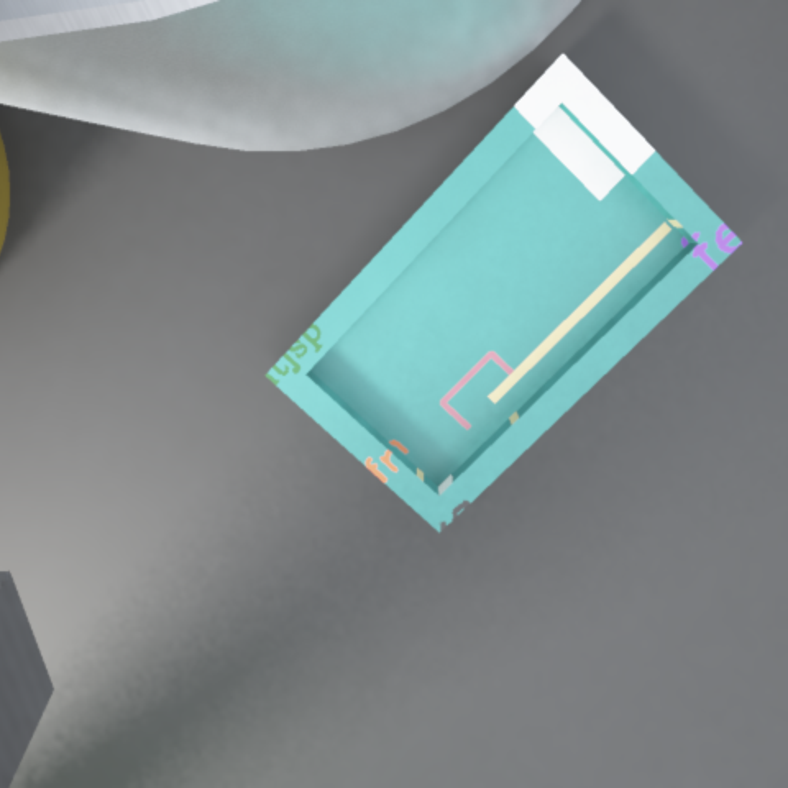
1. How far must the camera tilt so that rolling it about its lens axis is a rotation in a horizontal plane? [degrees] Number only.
14
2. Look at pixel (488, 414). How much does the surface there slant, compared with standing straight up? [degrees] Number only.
90
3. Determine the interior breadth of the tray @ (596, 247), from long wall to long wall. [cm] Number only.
5.6
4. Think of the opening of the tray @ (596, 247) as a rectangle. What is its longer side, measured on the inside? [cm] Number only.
10.6
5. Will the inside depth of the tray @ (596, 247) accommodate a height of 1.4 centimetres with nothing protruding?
No.
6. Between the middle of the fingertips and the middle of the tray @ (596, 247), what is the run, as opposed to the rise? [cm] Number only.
1.9
